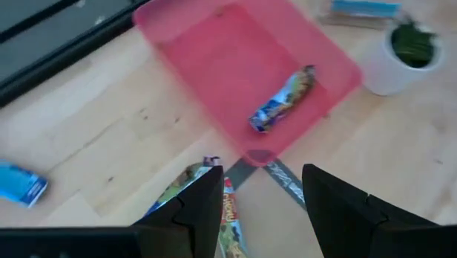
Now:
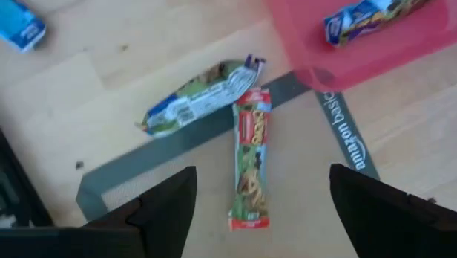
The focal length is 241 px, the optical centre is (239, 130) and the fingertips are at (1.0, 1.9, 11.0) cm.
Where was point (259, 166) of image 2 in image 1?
[238, 238]
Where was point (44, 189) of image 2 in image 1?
out of view
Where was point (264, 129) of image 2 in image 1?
[233, 207]
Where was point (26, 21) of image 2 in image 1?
[32, 182]
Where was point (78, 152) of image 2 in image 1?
out of view
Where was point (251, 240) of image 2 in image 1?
out of view
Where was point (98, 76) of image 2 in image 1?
[91, 208]
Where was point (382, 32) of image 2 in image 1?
[292, 113]
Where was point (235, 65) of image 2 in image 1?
[197, 167]
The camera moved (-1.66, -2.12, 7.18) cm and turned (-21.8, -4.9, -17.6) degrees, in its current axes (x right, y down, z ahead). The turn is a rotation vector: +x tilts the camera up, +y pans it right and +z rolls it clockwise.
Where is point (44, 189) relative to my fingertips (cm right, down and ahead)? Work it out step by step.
Match in image 1: out of view, so can't triangulate
Estimated depth ≈ 24.2 cm
Right of the camera ≈ -19.9 cm
Down from the camera ≈ 6.0 cm
From the fingertips = (right, down, depth) − fingertips = (-19.9, 6.0, 24.2) − (1.0, 1.9, 11.0) = (-20.9, 4.1, 13.2) cm
Would closing now pinch that exact spot? no
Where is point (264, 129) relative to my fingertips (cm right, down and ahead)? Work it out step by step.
Match in image 1: (233, 207)
Lens distortion: small
With the camera's turn undone = (233, 207) rotated by (21.8, 4.9, 17.6) degrees = (245, 112)
Shift in x = 245 − 264 = -19 px
Pixels from centre = 245 − 239 = 6 px
Depth = (focal length × move right − pixels from centre × move ahead) ÷ shift = (241 × (-1.66) − 6 × 7.18) ÷ (-19) = (-400.06 − 43.08) ÷ (-19) = -443.14 ÷ (-19) = 23.3 cm
Right of the camera = (x − centre x) × depth ÷ focal length = (264 − 239) × 23.3 ÷ 241 = 2.4 cm
Down from the camera = (y − centre y) × depth ÷ focal length = (129 − 130) × 23.3 ÷ 241 = -0.1 cm
From the fingertips = (right, down, depth) − fingertips = (2.4, -0.1, 23.3) − (1.0, 1.9, 11.0) = (1.4, -2.0, 12.3) cm
Would closing now pinch that exact spot? no
